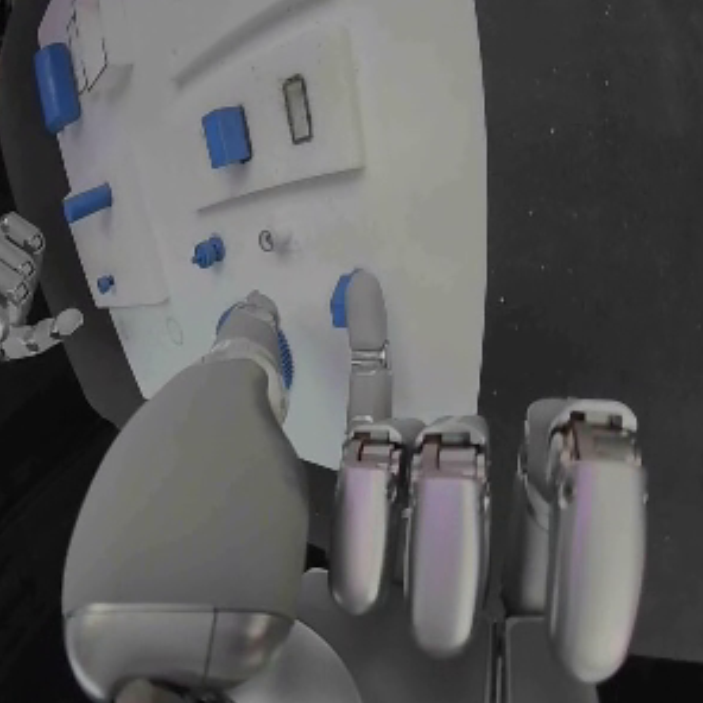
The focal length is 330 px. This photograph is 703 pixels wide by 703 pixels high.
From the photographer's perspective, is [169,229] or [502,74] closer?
[502,74]

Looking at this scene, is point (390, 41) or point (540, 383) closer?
point (390, 41)

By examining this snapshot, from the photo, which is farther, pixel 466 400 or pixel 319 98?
pixel 466 400

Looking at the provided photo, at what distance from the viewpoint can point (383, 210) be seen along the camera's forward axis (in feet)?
0.46

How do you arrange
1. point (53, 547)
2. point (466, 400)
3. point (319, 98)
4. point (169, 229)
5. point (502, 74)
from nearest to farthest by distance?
point (502, 74), point (319, 98), point (466, 400), point (169, 229), point (53, 547)

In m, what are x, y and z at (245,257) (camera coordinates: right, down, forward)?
(-0.063, -0.047, 0.186)

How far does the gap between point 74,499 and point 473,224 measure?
113.1 centimetres

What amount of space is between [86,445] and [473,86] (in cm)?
132.2

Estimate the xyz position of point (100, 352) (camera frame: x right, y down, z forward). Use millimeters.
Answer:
(-368, -6, 384)

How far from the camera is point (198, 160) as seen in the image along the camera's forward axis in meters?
0.16

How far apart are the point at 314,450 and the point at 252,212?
141 millimetres

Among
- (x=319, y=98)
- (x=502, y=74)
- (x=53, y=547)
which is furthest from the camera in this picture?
(x=53, y=547)

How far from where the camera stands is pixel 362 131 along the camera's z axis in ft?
0.42

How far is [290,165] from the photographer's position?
0.463 ft

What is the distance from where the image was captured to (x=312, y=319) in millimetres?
184

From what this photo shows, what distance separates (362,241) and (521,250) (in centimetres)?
7.2

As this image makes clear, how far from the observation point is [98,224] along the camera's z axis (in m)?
0.22

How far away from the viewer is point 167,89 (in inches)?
6.11

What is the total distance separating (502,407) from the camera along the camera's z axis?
0.506ft

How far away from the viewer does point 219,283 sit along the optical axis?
20.6 cm

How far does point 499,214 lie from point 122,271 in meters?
0.28

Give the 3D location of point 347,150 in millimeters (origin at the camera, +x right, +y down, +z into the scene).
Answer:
(-1, -68, 128)

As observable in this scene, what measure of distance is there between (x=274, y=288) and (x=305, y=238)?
0.118 ft
